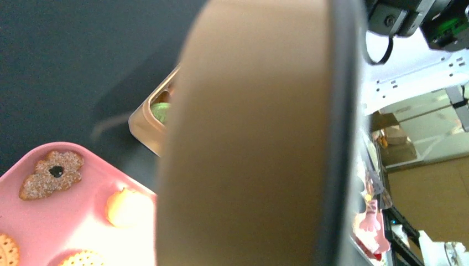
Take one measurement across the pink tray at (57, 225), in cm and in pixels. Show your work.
Real size ≈ 9.9 cm
Opposite edges: (78, 145), (78, 250)
Size in the image = 250 - 145 = 105 px
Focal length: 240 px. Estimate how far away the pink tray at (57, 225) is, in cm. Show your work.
Distance from the camera = focal length * real size / size in the image = 240 * 9.9 / 105 = 22.6 cm
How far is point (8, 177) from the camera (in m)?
0.20
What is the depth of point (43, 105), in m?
0.24
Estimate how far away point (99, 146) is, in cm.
26.5
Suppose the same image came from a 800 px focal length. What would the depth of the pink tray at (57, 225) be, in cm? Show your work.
Distance from the camera = focal length * real size / size in the image = 800 * 9.9 / 105 = 75.4 cm
